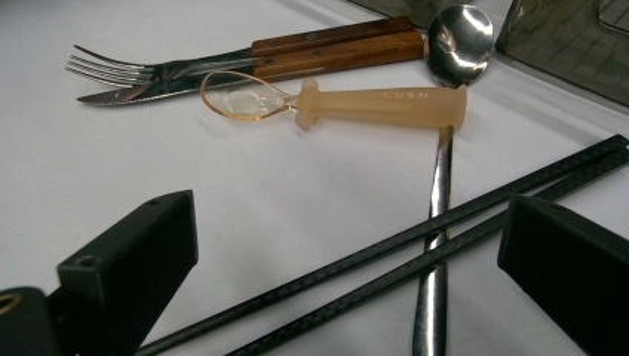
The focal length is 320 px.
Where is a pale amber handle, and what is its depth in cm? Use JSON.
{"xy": [410, 107], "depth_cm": 14.6}
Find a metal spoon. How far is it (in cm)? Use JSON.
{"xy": [459, 33], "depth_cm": 16.8}
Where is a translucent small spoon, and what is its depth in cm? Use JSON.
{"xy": [239, 95], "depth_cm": 17.9}
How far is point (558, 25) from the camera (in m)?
0.15
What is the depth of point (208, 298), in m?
0.12
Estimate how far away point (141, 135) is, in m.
0.17
